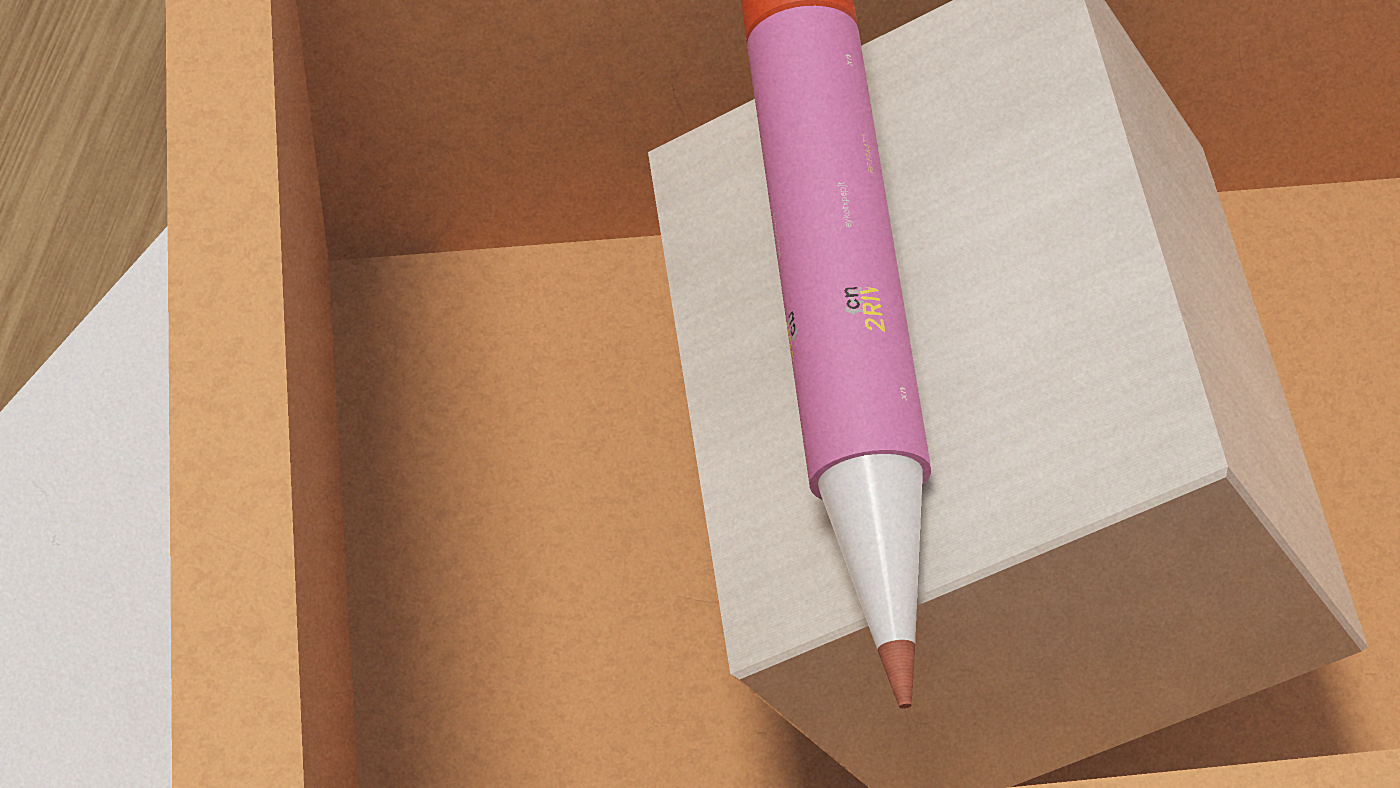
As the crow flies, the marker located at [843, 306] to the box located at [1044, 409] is three centimetres.
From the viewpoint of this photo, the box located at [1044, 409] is thirty-four centimetres away.
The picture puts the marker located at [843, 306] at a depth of thirty-four centimetres.
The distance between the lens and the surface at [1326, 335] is forty-four centimetres.
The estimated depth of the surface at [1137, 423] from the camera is thirty-three centimetres.
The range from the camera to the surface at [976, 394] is thirty-five centimetres.
